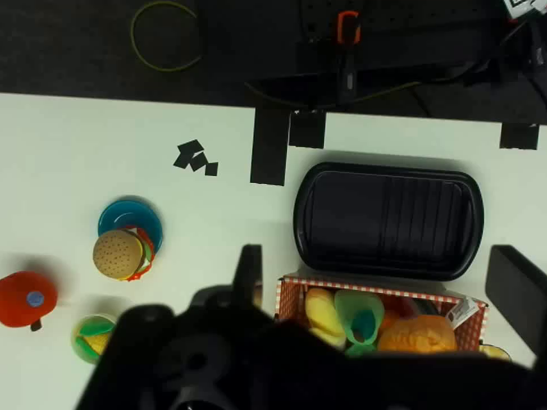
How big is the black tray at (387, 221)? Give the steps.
True span ≈ 25.9 cm
Edges: (294, 215), (482, 228)
Span in the image = √((482 - 294)² + (228 - 215)²) = 188 px
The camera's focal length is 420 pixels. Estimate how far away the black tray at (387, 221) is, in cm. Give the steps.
Depth = focal length · true span / span in the image = 420 · 25.9 / 188 = 57.9 cm
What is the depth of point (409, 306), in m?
0.584
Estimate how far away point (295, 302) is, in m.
0.602
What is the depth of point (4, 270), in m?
0.665
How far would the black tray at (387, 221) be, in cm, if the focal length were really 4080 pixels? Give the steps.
Depth = focal length · true span / span in the image = 4080 · 25.9 / 188 = 562.1 cm
